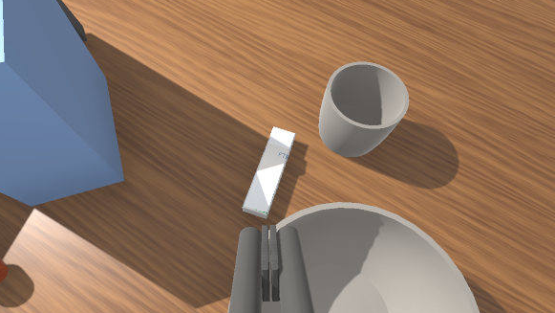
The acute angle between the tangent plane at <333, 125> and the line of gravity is 1°.
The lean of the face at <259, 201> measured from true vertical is 90°.
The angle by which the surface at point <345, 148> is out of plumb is 7°.
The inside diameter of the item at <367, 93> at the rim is 0.04 metres.
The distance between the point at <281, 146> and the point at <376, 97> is 0.07 metres.
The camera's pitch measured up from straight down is 28°.
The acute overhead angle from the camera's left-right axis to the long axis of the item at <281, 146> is 72°.
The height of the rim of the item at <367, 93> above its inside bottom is 0.04 metres.
